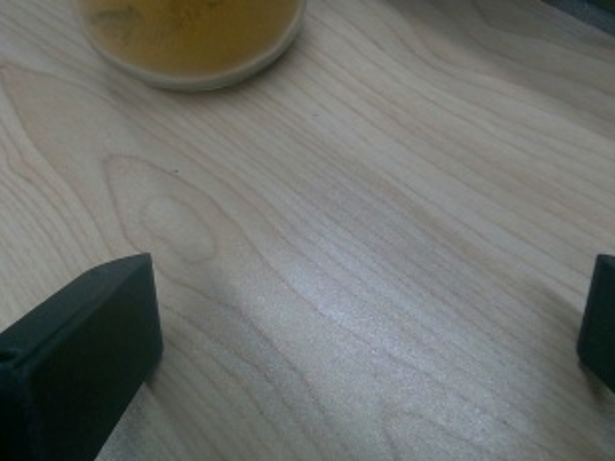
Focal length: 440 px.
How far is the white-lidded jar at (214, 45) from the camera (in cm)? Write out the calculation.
Actual span ~ 4.8 cm
Edge pixels: (93, 45), (287, 45)
Apparent span = 287 - 93 = 194 px
Distance from the camera = focal length * actual span / apparent span = 440 * 4.8 / 194 = 10.9 cm
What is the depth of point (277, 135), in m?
0.11
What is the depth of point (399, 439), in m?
0.08
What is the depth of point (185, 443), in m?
0.08
